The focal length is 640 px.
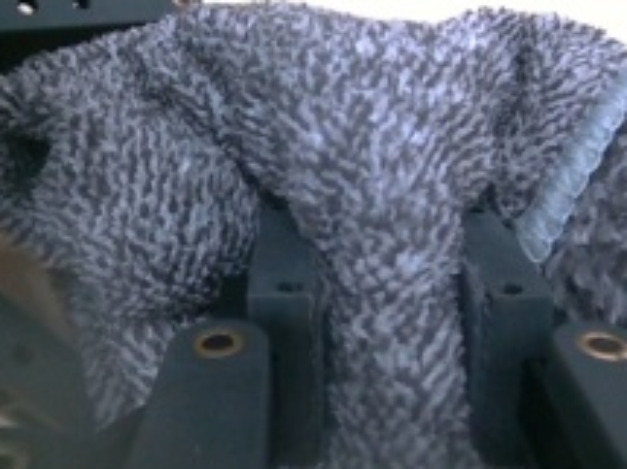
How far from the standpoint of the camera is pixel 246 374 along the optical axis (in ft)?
0.215

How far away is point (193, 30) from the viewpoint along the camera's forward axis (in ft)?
0.298

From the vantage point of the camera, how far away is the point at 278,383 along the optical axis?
0.245 ft

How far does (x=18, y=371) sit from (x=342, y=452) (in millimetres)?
39

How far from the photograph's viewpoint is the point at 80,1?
0.341ft

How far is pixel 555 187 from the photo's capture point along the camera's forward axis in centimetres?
9.4

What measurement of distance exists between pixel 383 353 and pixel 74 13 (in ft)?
0.215

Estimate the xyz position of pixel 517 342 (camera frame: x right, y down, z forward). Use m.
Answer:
(0.024, 0.013, 0.075)

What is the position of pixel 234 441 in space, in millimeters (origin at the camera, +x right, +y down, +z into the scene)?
(-7, 18, 57)

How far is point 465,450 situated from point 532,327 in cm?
1.7

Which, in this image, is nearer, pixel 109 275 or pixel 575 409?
pixel 575 409

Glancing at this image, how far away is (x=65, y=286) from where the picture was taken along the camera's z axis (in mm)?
87

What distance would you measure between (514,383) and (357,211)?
1.12 inches

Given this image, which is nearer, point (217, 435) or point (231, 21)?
point (217, 435)

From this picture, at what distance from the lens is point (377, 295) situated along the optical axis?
7.9 cm

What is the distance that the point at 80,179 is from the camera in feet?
0.279

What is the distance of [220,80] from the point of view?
9.0 centimetres

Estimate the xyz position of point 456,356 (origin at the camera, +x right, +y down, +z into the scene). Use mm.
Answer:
(18, 15, 79)

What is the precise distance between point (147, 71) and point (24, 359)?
43mm

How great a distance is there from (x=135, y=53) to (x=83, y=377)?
4.6 cm
